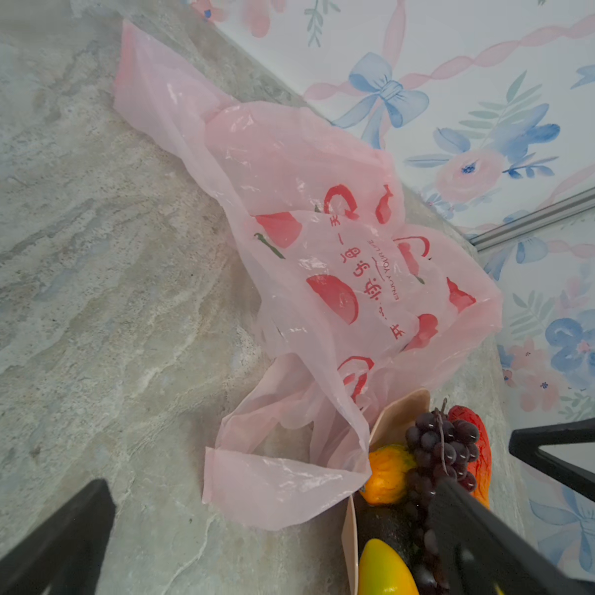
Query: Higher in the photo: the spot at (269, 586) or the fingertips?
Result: the fingertips
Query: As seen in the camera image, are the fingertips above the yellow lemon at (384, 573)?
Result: yes
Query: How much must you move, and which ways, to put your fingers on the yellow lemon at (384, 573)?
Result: 0.080 metres right / 0.179 metres down / 0.070 metres forward
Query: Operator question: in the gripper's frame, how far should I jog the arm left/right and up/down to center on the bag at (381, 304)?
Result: 0.104 metres right / 0.054 metres down
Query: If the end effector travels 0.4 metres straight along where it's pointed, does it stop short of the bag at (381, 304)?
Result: no
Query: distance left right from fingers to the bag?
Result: 0.104 metres right
